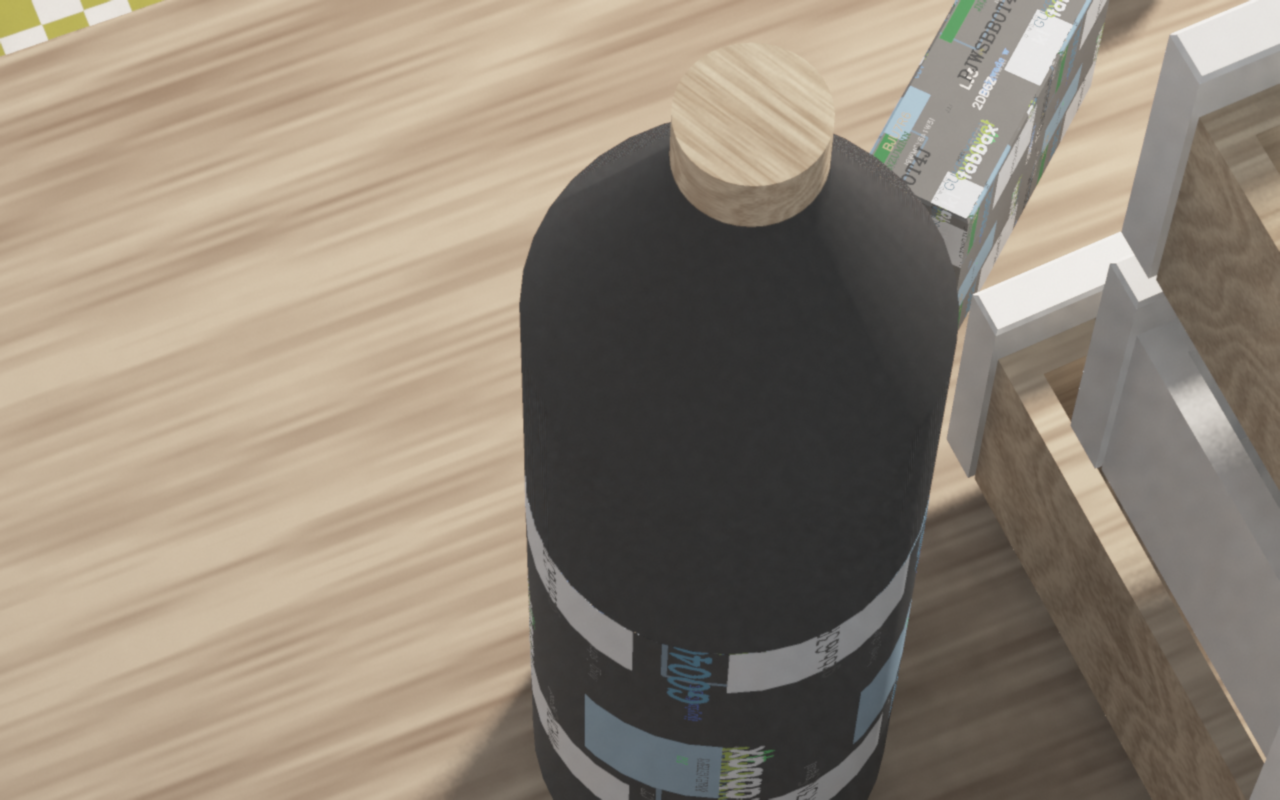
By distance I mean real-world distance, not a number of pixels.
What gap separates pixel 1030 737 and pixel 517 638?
13.1 cm

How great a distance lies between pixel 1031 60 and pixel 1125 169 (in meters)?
0.081

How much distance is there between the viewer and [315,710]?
106.2 cm

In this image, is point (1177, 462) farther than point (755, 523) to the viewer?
Yes

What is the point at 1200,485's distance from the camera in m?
0.910

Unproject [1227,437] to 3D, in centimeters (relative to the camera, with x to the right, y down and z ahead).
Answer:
(12.4, 0.8, 90.0)

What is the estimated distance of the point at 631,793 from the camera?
0.995 metres

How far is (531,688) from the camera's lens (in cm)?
106.6

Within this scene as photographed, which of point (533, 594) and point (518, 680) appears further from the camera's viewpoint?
point (518, 680)

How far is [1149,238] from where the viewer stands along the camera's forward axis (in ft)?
2.858

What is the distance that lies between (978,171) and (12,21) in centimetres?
100.8

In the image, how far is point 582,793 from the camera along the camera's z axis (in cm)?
102.0

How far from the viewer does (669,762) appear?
0.967 meters

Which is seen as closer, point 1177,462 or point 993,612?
point 1177,462

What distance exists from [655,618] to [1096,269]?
0.175 meters

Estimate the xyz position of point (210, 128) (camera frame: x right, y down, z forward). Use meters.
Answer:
(-0.114, -0.072, 1.133)

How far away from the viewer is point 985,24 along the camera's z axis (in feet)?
3.488

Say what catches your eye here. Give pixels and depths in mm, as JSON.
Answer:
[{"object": "bottle", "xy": [728, 446], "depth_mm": 824}]
